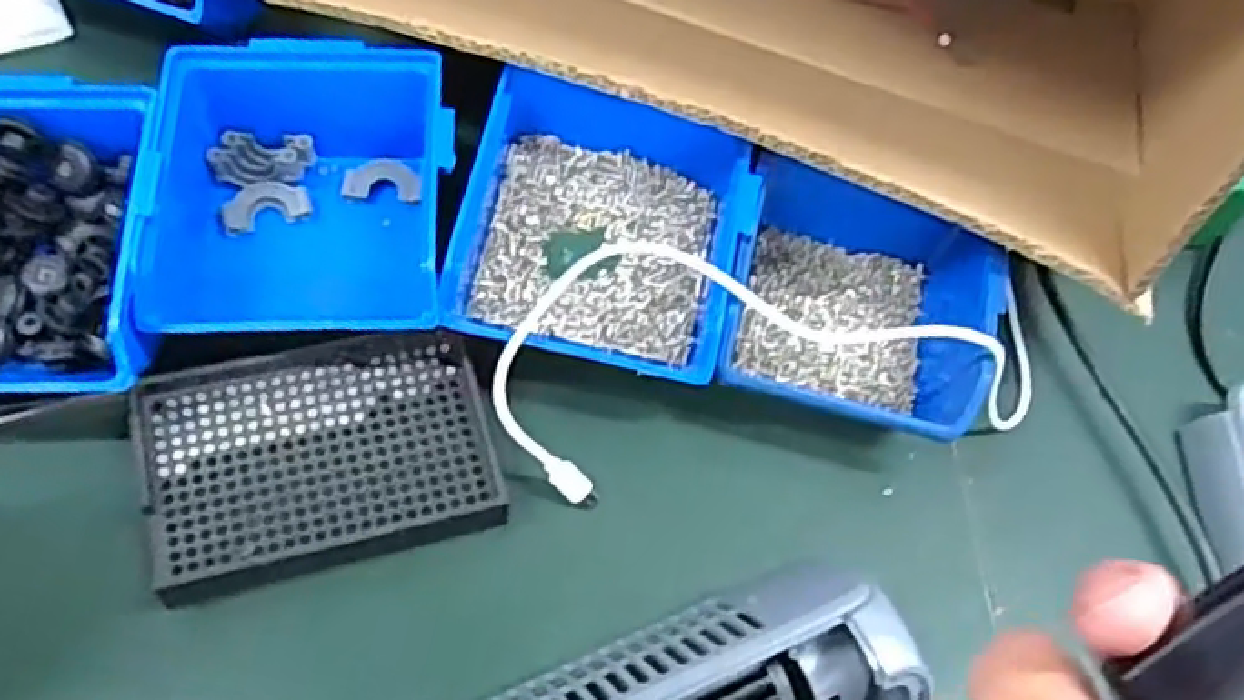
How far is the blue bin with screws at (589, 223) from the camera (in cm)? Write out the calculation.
Opposite edges: (464, 194), (736, 258)
Actual size ≈ 12.3 cm
Size in pixels = √((736 − 464)² + (258 − 194)²) = 279 px
Focal length ≈ 1030 px
Distance from the camera = focal length × actual size ÷ size in pixels = 1030 × 12.3 ÷ 279 = 45.4 cm
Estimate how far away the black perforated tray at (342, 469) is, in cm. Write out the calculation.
Opposite edges: (144, 500), (486, 412)
Actual size ≈ 14.3 cm
Size in pixels = √((486 − 144)² + (500 − 412)²) = 353 px
Distance from the camera = focal length × actual size ÷ size in pixels = 1030 × 14.3 ÷ 353 = 41.7 cm
